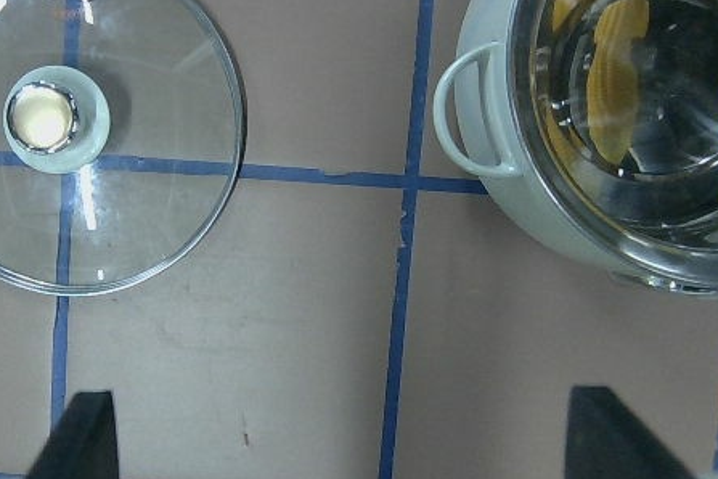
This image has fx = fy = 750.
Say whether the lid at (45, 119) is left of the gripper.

yes

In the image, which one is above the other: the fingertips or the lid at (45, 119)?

the lid at (45, 119)

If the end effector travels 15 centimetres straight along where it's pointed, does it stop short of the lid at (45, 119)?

yes

